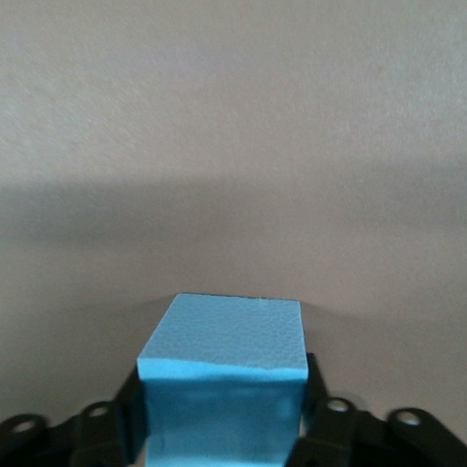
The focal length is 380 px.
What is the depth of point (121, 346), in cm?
18.7
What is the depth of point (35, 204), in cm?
17.4
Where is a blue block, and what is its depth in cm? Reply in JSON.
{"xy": [222, 364], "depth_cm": 12.7}
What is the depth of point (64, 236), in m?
0.176
